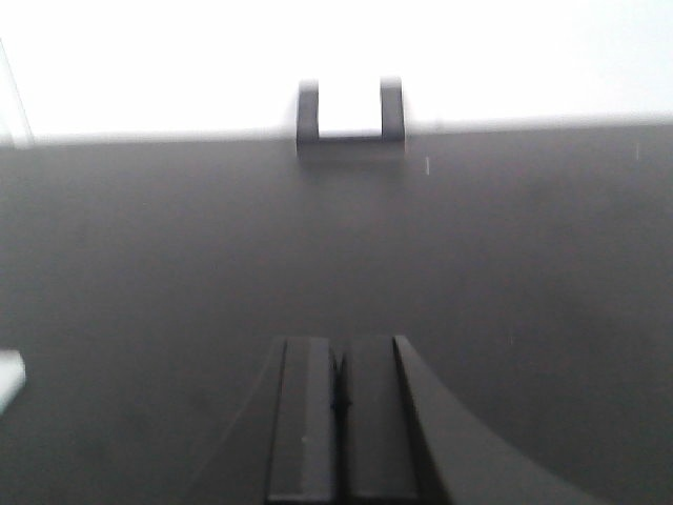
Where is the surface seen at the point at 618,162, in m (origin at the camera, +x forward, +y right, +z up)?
(0.620, 0.330, 0.086)

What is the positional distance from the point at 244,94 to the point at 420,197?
348 millimetres

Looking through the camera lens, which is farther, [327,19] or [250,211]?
[327,19]

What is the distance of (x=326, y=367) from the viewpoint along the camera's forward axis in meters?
0.098

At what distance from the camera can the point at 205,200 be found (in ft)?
1.935

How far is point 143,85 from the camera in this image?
771 mm

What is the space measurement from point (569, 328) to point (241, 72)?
580mm

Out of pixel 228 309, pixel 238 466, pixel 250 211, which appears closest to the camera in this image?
pixel 238 466

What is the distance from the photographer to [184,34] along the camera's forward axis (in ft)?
2.407

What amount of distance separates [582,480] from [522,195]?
349 mm

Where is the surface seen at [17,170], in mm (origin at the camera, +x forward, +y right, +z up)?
(684, -421, 84)

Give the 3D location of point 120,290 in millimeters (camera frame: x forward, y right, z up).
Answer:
(435, -182, -46)

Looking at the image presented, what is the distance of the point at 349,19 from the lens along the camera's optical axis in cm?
71.7

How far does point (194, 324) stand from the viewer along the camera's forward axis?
1.271ft

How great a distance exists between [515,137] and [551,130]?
56 mm

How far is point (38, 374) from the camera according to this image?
1.139 feet

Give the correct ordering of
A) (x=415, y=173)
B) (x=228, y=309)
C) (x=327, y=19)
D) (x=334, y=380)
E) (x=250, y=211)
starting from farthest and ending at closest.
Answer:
(x=327, y=19) → (x=415, y=173) → (x=250, y=211) → (x=228, y=309) → (x=334, y=380)

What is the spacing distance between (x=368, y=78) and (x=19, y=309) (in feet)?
1.727

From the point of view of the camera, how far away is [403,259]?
0.456 meters

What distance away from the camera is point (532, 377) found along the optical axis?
32.4 cm

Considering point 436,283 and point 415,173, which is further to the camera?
point 415,173

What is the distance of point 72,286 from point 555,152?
1.853 ft

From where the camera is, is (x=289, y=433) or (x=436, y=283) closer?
(x=289, y=433)
